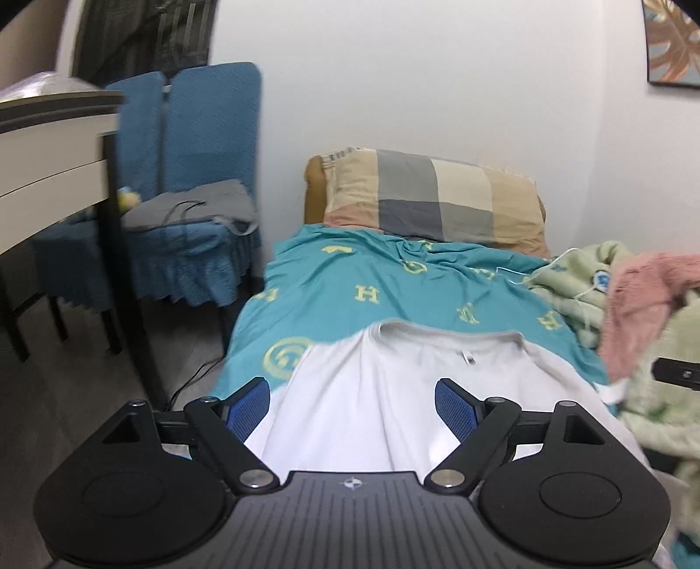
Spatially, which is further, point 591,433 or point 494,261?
point 494,261

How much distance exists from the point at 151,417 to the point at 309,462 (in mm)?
224

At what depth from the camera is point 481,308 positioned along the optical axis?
1.885 ft

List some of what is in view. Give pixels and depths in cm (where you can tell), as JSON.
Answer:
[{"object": "checked pillow", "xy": [433, 197], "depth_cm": 87.2}, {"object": "white T-shirt", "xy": [350, 394], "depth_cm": 34.7}, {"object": "teal bedsheet", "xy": [350, 285], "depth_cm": 59.8}, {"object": "desk", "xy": [57, 145]}]

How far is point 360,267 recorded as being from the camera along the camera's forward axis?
2.204 ft

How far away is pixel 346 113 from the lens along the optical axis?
3.323 ft

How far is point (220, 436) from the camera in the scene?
0.074 m

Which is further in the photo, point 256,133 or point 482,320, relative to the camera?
point 256,133

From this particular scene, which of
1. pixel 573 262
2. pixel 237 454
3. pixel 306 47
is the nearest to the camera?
pixel 237 454

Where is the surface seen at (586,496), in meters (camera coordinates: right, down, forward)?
(0.046, 0.038, 0.044)

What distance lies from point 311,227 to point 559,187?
1.018 m

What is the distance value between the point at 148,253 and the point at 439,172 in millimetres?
879

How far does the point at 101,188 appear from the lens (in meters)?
0.439

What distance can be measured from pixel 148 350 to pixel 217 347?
35.5 cm

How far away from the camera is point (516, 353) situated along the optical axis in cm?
43.2

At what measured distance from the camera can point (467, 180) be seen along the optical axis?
2.971ft

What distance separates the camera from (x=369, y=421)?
12.49 inches

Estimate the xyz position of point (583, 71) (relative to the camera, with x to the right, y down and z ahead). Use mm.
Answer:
(945, -958, 826)
